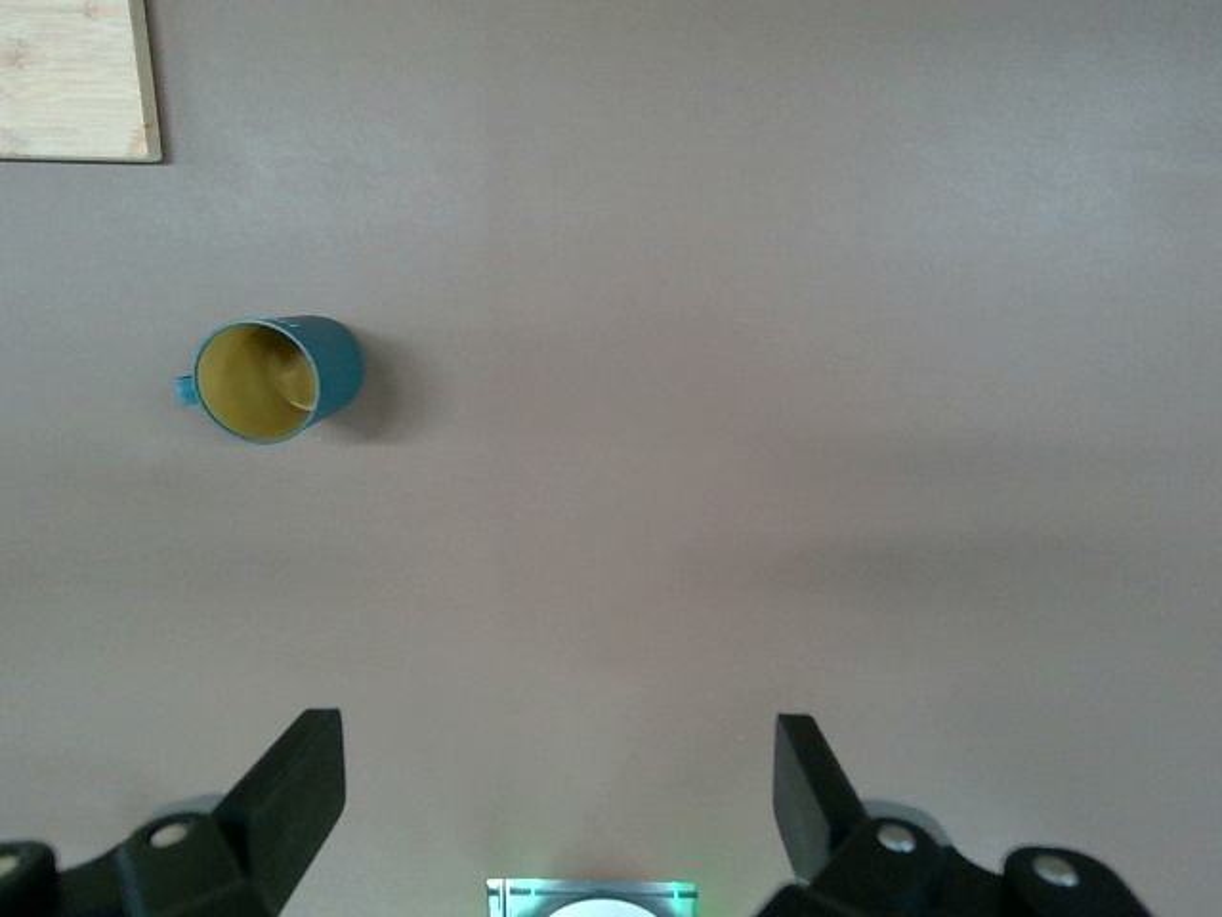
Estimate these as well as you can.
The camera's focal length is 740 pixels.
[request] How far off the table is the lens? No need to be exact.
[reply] about 570 millimetres
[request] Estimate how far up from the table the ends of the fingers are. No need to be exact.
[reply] about 426 millimetres
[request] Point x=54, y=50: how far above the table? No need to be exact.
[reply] about 16 millimetres
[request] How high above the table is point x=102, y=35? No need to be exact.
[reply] about 16 millimetres
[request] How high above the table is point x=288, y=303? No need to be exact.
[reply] about 0 millimetres
